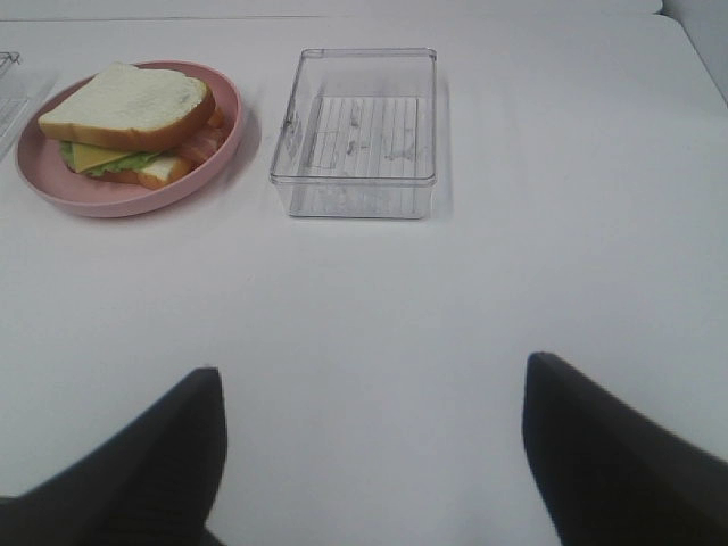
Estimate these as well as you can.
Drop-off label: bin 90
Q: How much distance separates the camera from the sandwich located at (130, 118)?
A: 0.488m
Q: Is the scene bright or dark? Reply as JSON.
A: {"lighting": "bright"}
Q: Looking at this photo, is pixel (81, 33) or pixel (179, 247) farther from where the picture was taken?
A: pixel (81, 33)
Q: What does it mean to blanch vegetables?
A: Boil briefly, then cool in ice water
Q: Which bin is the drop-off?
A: Bin 90
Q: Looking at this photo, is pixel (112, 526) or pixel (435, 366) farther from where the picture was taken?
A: pixel (435, 366)
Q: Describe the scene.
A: A sandwich with cheese, lettuce and a pinkish filling sits on a pink plate on a white surface. A clear, open container stands to the right of the plate. Dark gripper fingers show at the bottom of the view.
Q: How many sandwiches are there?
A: There is one sandwich.
